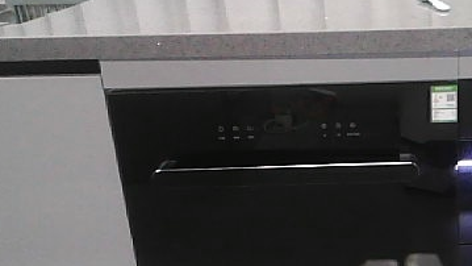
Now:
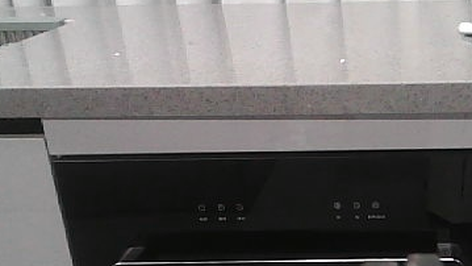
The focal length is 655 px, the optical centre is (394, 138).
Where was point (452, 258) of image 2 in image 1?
[410, 162]
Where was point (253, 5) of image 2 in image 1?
out of view
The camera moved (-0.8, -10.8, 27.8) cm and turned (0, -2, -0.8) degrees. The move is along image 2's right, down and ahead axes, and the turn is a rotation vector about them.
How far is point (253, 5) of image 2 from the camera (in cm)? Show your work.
Match in image 1: out of view, so can't triangulate
Estimated depth ≈ 133.8 cm
